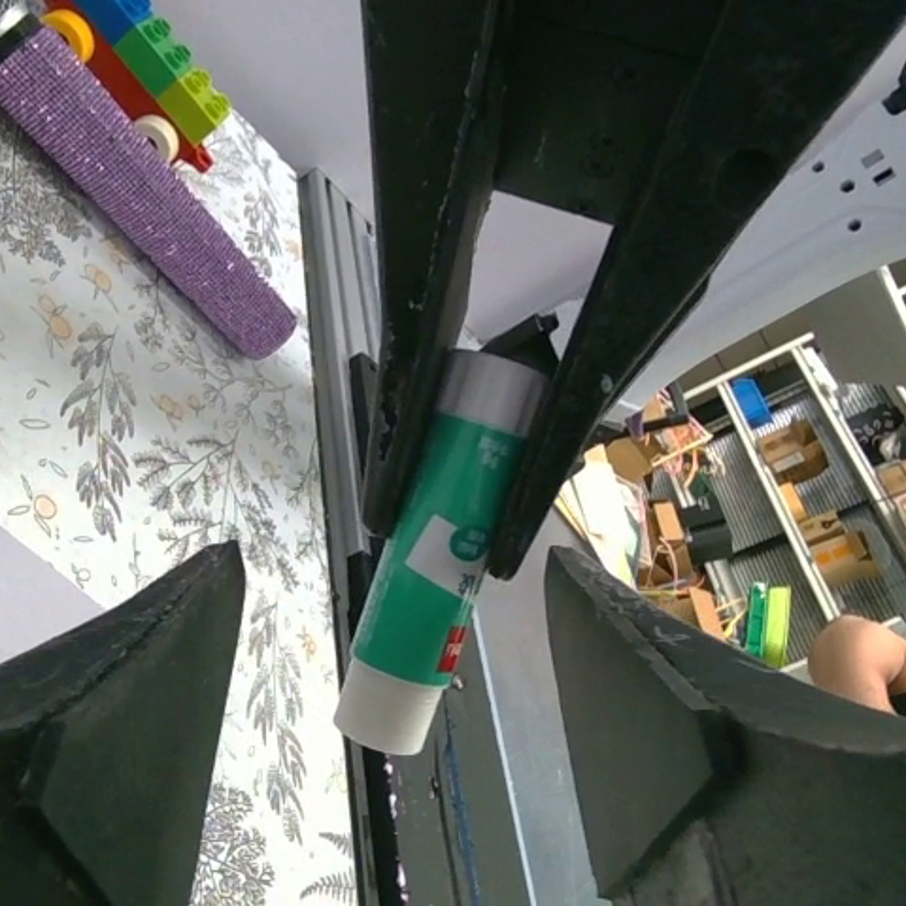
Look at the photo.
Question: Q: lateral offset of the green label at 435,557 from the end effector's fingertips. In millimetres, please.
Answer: right by 8mm

